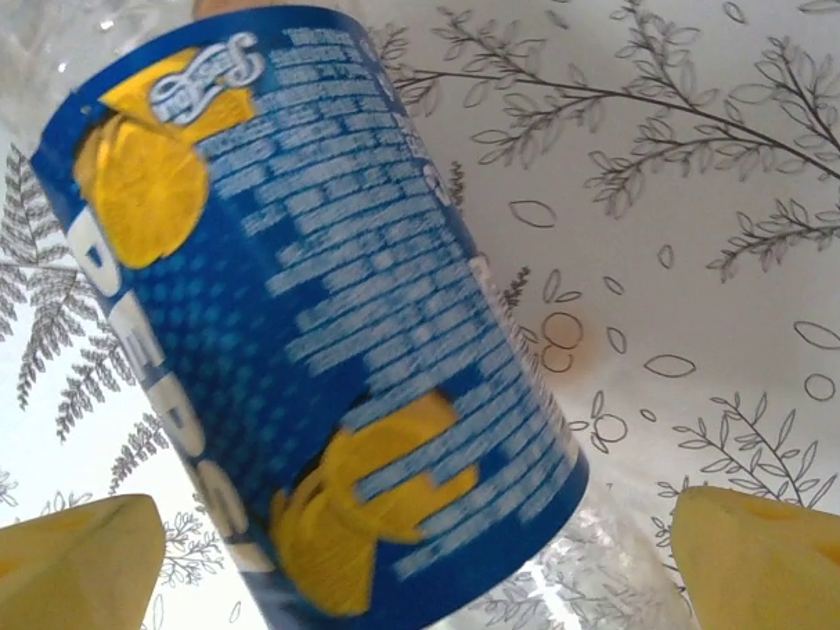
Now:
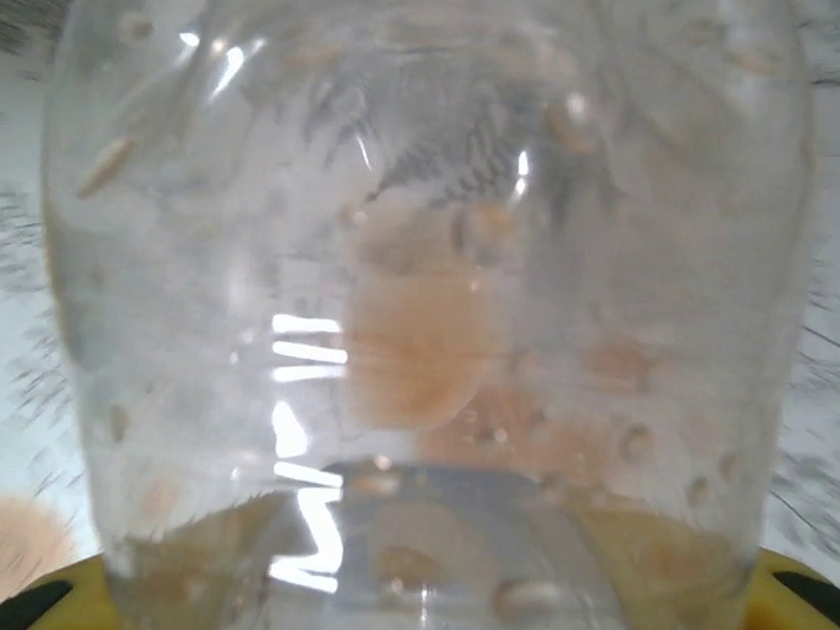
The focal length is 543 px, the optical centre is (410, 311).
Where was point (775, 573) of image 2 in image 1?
on the gripper
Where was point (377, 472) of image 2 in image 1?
out of view
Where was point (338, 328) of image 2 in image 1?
out of view
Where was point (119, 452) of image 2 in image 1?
out of view
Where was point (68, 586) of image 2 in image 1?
on the gripper
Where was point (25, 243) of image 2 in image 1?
out of view
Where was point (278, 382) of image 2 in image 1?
out of view
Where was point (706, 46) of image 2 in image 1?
[590, 198]
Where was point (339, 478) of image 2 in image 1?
out of view
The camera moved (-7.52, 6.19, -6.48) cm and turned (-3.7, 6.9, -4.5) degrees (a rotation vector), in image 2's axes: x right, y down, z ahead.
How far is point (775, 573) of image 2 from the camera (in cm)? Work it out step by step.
Match in image 1: it moves with the camera, so can't triangulate
Estimated depth ≈ 6.2 cm
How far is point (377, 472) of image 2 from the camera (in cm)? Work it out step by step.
Match in image 1: out of view, so can't triangulate
Estimated depth ≈ 19.3 cm
